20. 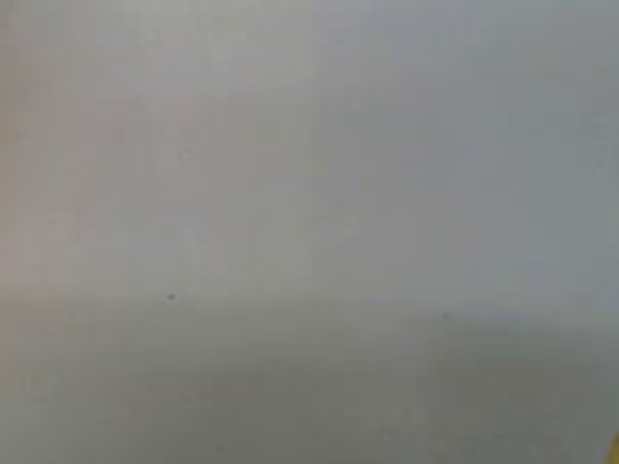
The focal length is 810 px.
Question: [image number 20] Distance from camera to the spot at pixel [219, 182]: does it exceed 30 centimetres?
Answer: no

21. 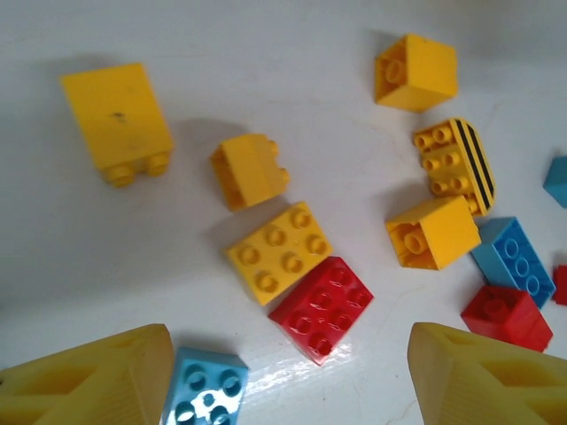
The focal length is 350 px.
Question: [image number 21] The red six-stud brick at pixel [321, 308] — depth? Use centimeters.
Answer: 17.6 centimetres

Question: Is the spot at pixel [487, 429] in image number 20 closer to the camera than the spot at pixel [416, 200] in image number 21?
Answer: yes

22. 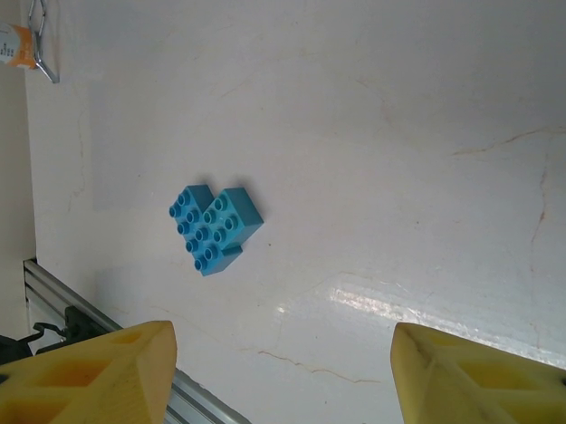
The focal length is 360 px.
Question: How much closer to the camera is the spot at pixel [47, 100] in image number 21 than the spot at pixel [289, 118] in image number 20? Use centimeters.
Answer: 5.9 centimetres

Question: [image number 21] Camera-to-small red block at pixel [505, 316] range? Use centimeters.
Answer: 21.6 centimetres

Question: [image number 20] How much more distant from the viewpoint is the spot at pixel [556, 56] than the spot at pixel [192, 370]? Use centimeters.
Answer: 5.5 centimetres

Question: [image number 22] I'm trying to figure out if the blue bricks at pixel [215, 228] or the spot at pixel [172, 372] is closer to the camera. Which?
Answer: the spot at pixel [172, 372]

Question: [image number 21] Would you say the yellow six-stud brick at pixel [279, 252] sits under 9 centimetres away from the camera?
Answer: no

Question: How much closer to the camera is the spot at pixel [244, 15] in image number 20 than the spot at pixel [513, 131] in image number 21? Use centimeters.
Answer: 3.7 centimetres

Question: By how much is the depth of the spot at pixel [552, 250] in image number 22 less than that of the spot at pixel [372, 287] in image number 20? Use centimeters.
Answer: 4.0 centimetres

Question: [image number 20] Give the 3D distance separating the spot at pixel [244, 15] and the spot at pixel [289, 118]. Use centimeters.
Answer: 4.5 centimetres

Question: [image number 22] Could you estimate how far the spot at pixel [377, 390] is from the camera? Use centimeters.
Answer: 20.5 centimetres

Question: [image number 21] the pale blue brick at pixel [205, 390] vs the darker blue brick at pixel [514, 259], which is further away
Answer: the darker blue brick

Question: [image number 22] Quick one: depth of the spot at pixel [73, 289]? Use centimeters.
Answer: 49.8 centimetres

